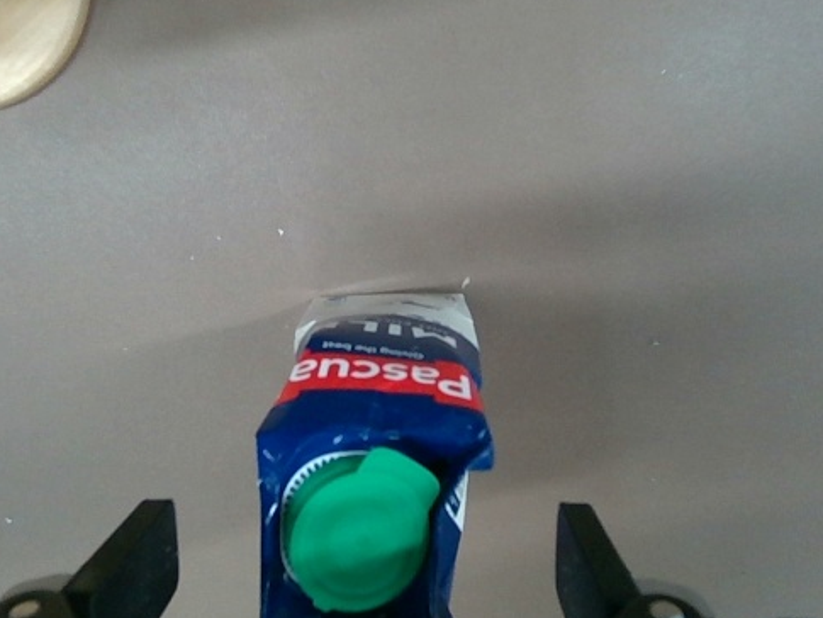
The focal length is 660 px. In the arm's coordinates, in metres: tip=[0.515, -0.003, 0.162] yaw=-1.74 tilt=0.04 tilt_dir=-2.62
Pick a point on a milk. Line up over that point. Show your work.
Milk: at (377, 474)
Spot straight below the gripper: (366, 543)
Gap right in the image ~ 0.004 m
Gap up in the image ~ 0.027 m
Image right, in the arm's axes = (cos(yaw), sin(yaw)) = (cos(-1.74), sin(-1.74)) = (-0.168, -0.986)
Image up, in the arm's axes = (-sin(yaw), cos(yaw)) = (0.986, -0.168)
Move = gap right * image right + gap up * image up = 0.004 * (-0.168, -0.986) + 0.027 * (0.986, -0.168) = (0.026, -0.008) m
Target = tip + move = (0.515, -0.003) + (0.026, -0.008) = (0.541, -0.011) m
Length of the move = sqrt(0.026**2 + (-0.008)**2) = 0.027 m
Lined up to begin with (within 0.02 m)? 0.027 >= 0.02, so no
